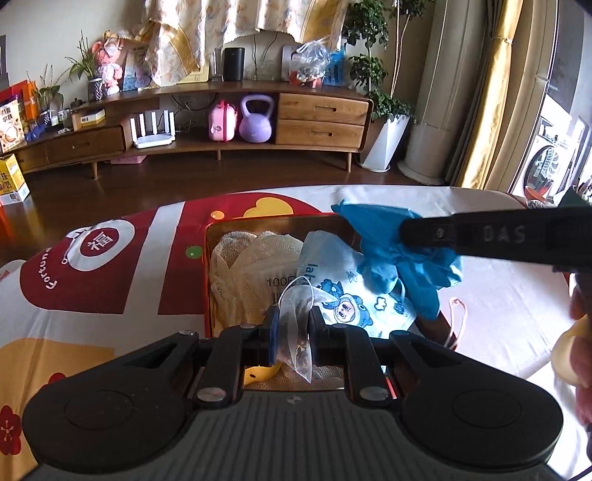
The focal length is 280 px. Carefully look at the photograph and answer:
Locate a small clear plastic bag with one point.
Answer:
(296,333)

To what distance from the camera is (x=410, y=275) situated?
0.174 m

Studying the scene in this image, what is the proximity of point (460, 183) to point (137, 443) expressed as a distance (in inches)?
70.30

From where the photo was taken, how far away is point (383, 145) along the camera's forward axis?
1534 millimetres

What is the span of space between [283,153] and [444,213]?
4.525ft

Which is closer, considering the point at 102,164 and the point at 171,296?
the point at 171,296

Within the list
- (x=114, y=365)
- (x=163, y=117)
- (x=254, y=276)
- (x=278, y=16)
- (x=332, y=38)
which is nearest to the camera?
(x=114, y=365)

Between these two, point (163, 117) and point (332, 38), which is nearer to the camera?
point (332, 38)

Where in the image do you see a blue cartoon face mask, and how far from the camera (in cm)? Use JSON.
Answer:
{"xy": [348, 296], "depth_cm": 17.0}

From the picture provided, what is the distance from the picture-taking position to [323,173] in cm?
156.1

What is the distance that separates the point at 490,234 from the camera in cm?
8.8

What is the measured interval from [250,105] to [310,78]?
35.8 centimetres

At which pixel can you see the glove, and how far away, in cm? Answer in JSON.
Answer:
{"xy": [392, 252], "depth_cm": 17.4}

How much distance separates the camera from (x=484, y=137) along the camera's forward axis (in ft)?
3.989

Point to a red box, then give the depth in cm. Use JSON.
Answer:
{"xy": [205, 281], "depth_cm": 22.0}

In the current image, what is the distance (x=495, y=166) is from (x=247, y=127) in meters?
1.511

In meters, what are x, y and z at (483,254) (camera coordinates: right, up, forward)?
(0.079, -0.003, 0.095)

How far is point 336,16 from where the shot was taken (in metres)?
1.128

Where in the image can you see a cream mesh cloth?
(244, 270)

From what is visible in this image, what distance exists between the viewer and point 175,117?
1450mm

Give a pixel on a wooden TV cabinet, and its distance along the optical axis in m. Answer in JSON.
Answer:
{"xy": [318, 118], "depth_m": 1.358}

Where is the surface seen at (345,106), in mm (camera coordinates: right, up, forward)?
(282, 745, 1328)

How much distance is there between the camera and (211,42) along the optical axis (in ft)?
3.759
